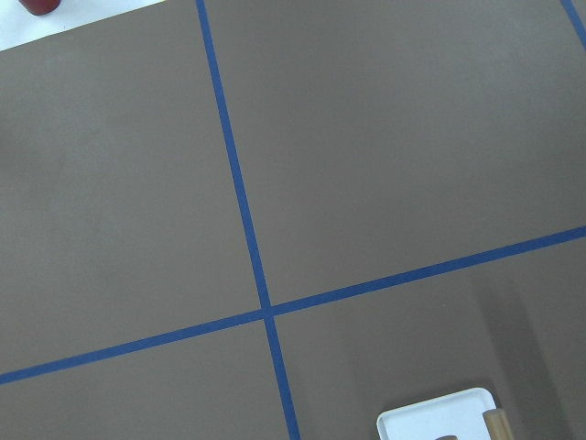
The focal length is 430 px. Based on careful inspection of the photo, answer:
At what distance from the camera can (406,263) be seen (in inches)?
16.58

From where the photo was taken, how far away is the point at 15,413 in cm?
42.7

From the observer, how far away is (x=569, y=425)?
1.220ft

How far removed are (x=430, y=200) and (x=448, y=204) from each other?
18 millimetres

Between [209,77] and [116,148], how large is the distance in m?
0.134

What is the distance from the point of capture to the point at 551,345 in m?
0.389

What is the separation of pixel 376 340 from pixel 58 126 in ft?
1.426

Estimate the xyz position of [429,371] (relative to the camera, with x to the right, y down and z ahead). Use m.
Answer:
(0.127, 0.138, 0.395)

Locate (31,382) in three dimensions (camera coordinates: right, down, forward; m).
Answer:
(-0.267, 0.163, 0.433)

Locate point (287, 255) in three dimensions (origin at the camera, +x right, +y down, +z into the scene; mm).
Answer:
(-7, 34, 436)

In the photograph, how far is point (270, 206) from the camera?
0.451 metres

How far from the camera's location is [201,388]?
0.414 m

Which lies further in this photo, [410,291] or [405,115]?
[405,115]

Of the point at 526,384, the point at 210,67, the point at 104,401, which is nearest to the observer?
the point at 526,384

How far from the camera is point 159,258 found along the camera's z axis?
0.450 m

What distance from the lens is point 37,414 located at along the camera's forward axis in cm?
42.4

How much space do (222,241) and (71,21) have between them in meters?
0.457

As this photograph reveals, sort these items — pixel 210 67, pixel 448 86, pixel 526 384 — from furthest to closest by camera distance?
pixel 210 67 > pixel 448 86 > pixel 526 384

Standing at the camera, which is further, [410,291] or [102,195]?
[102,195]

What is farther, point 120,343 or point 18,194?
point 18,194

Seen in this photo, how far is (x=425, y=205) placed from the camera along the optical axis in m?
0.433

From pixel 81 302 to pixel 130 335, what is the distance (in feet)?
0.215

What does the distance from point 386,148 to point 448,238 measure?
0.114 metres
